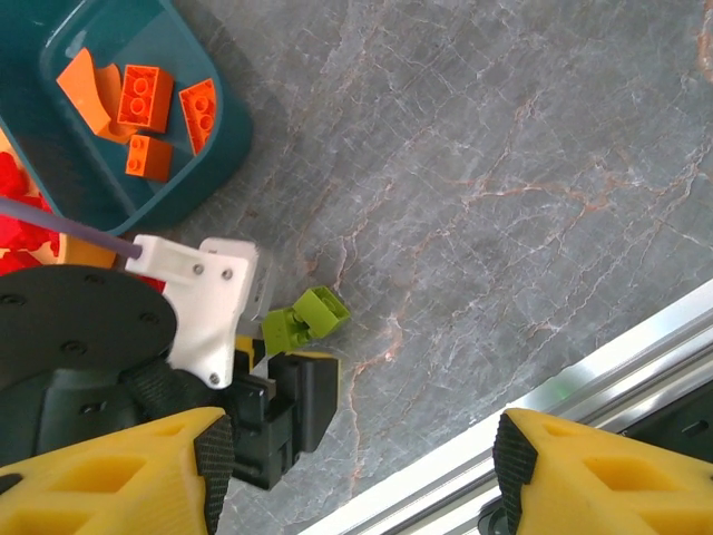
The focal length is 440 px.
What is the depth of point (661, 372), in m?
0.279
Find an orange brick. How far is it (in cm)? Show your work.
Location: (149, 155)
Endpoints: (146, 177), (152, 139)
Span in the image = sqrt((152 - 146)^2 + (177 - 139)^2) = 38 px
Actual span ≈ 3.1 cm
Depth = focal length * actual span / span in the image = 440 * 3.1 / 38 = 35.9 cm
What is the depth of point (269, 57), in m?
0.348
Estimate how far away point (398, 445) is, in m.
0.324
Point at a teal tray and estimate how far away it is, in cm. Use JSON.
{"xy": [75, 166], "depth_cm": 36.5}
